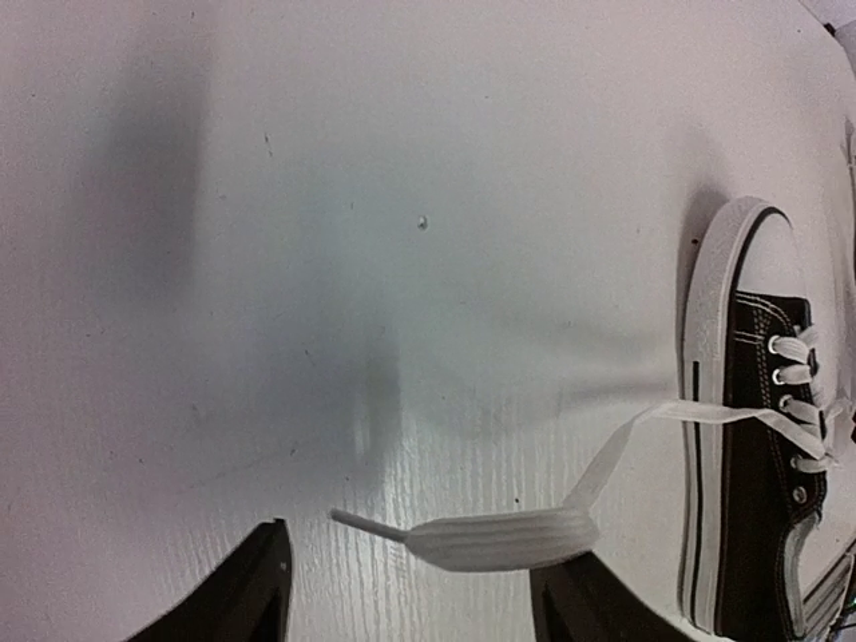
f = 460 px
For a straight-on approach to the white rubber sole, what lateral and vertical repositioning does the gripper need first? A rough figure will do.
5 in to the right and 0 in up

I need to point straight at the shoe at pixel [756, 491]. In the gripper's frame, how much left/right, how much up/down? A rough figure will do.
7 in to the right and 3 in down

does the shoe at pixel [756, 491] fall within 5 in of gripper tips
Nope

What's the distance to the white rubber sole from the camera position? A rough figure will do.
7 in

